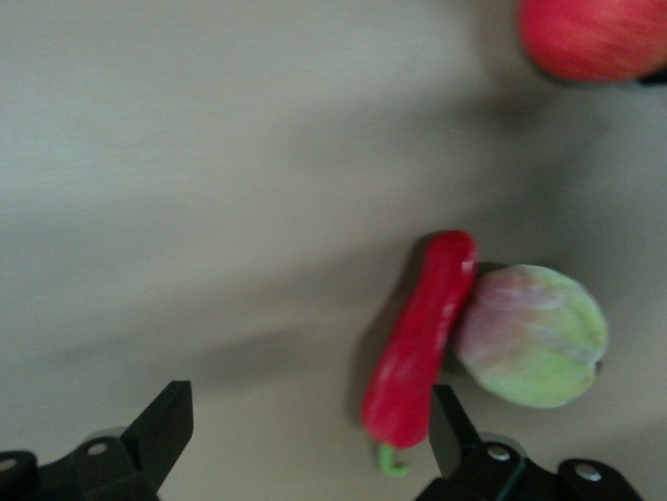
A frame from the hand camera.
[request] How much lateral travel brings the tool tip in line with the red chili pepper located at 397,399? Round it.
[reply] 5 cm to the right
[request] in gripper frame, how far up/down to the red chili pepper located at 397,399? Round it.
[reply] 3 cm down
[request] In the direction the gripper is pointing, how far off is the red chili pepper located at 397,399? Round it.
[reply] Approx. 7 cm
